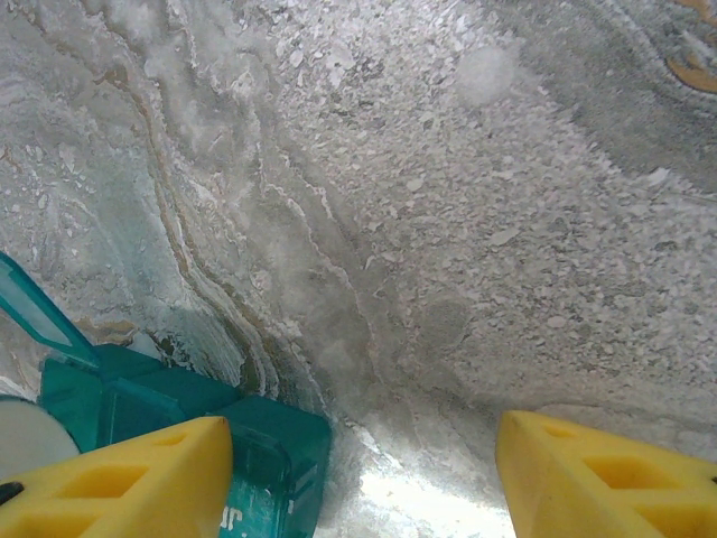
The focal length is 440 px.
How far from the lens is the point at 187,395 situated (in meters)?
0.110

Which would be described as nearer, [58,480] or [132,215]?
[58,480]

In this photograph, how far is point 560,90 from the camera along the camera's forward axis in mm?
87

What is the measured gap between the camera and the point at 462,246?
96mm

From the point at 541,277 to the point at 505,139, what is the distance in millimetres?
30

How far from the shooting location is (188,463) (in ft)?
0.238

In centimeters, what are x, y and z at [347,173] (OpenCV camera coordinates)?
(-0.3, -2.3, 10.6)

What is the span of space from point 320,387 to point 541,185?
71 millimetres

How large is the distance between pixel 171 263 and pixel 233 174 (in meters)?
0.035

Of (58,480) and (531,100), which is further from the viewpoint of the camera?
(531,100)

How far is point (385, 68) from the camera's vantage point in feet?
0.332

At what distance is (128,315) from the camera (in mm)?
140

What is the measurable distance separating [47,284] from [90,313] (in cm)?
2.5

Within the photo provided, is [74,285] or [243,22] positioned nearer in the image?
[243,22]

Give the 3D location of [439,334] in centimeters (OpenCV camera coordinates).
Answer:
(1.8, 1.5, 9.9)

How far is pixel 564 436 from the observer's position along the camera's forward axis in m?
0.078

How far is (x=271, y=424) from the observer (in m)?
0.102

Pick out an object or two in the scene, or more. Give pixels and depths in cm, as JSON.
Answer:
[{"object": "pill box", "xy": [269, 450], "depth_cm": 9.4}, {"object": "raised teal lid", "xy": [34, 315], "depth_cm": 10.8}]
